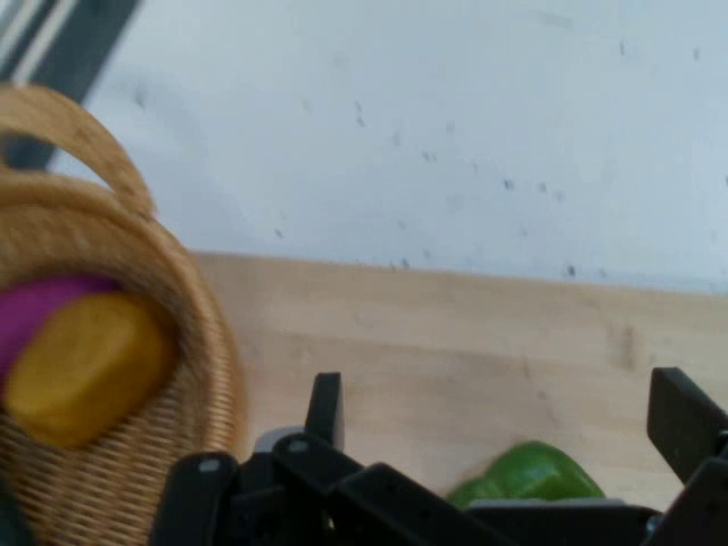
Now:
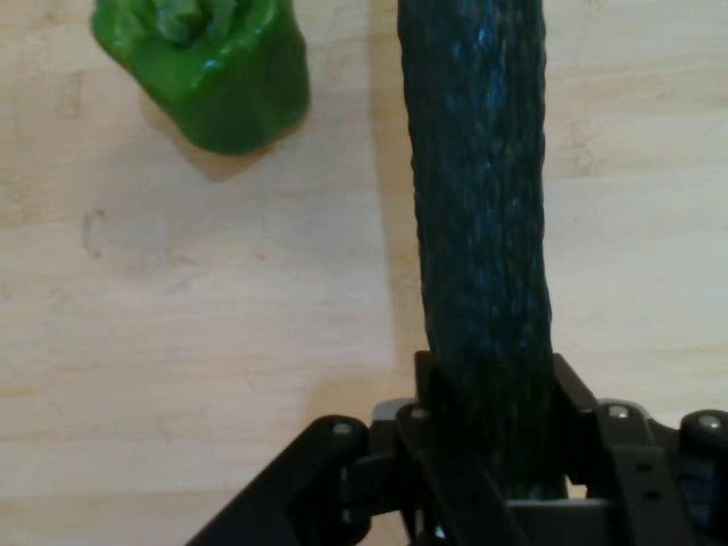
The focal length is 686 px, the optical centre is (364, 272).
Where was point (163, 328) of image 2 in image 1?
out of view
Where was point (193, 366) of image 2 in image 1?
out of view
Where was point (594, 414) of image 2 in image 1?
on the gripper
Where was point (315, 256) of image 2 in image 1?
out of view
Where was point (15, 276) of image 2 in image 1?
out of view
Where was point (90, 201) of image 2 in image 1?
out of view
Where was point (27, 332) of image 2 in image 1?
out of view
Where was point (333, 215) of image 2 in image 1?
out of view
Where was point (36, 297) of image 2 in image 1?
out of view
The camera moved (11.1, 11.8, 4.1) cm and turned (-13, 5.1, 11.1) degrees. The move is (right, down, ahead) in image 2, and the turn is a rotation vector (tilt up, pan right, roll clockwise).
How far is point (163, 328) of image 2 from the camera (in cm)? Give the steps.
Same point in image 1: out of view, so can't triangulate
Depth ~ 29.9 cm
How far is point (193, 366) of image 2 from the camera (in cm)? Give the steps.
Same point in image 1: out of view, so can't triangulate
Depth ~ 29.4 cm
